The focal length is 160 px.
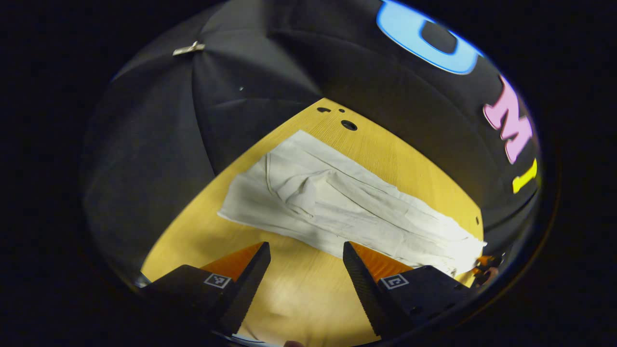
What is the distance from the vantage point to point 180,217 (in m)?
0.157

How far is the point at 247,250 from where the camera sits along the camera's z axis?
0.368 ft

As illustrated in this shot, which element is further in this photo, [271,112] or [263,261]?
[271,112]

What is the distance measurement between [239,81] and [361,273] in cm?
59.1

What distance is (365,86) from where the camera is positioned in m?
0.378

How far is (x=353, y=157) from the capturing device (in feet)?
1.113

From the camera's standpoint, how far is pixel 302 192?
0.776 ft

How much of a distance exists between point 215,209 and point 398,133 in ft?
1.917

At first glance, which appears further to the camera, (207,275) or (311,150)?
(311,150)

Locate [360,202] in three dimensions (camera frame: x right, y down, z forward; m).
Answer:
(0.093, 0.053, 0.259)

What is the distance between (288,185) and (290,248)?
10.8 centimetres

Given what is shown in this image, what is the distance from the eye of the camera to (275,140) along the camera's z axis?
299 millimetres

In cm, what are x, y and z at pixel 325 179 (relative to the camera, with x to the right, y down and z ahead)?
(3.0, 0.6, 27.1)

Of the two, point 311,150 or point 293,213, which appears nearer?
point 293,213

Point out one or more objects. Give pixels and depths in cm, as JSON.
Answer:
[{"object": "wooden table", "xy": [299, 289], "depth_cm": 15.1}]

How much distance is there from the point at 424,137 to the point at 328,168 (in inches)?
15.55

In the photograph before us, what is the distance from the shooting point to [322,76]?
42.3 cm

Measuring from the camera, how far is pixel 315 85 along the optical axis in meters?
0.476
